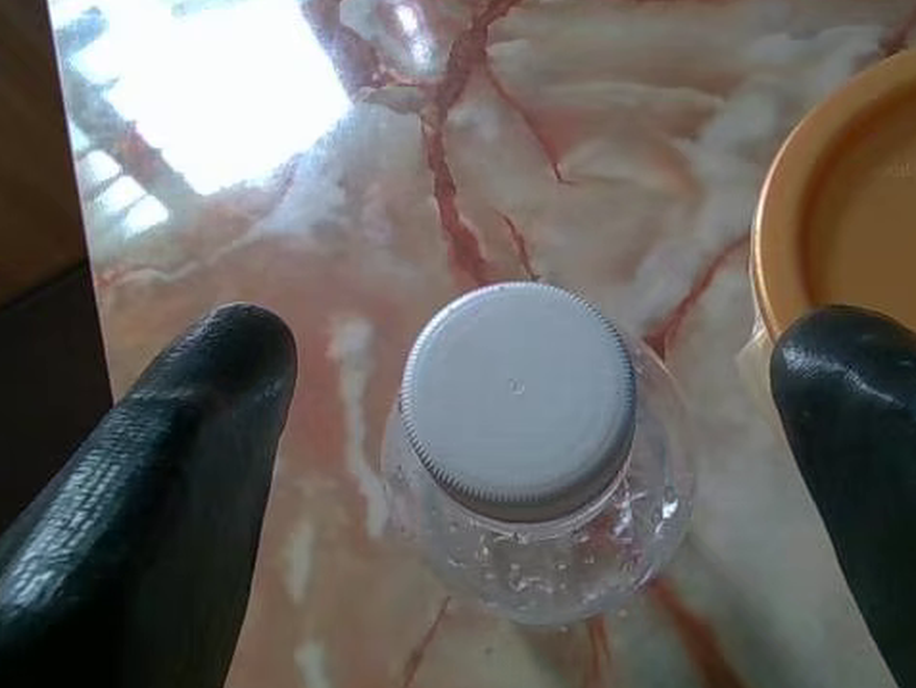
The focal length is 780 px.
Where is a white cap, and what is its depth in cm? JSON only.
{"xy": [519, 383], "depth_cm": 9.1}
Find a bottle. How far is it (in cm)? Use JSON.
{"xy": [540, 485], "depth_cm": 8.5}
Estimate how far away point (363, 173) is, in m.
0.286
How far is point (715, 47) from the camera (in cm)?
27.8
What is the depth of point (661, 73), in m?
0.277
